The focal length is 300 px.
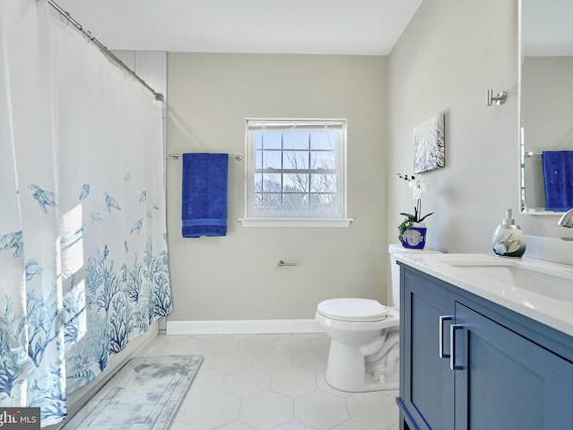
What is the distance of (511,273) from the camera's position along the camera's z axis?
97cm

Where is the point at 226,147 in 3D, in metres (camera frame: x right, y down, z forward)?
(-0.49, -0.55, 2.46)

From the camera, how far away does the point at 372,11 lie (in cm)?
192

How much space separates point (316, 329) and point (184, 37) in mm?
2494

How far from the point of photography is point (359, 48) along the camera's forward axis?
7.71 feet

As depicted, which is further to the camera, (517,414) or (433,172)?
(433,172)

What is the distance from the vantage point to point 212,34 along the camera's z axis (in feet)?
7.21

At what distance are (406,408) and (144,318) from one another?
1.69 m

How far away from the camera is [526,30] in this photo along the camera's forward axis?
1030 mm

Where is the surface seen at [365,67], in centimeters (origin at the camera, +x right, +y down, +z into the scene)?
(65, -122, 245)

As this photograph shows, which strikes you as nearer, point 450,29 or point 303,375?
point 450,29

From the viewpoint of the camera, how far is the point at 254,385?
173 cm

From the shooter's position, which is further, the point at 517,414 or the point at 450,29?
the point at 450,29

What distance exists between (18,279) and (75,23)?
1.14m

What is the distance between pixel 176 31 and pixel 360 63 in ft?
4.69

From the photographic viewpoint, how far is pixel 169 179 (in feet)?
8.07

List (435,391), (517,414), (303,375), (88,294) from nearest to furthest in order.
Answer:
(517,414)
(435,391)
(88,294)
(303,375)

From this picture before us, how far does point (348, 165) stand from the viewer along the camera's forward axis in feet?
8.10

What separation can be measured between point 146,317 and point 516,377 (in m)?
2.08

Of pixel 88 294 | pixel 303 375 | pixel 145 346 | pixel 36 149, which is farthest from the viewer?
pixel 145 346

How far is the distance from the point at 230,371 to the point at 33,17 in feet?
6.49

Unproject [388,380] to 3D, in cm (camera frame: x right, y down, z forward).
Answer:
(59, 96, 171)

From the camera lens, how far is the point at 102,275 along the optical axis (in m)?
1.58
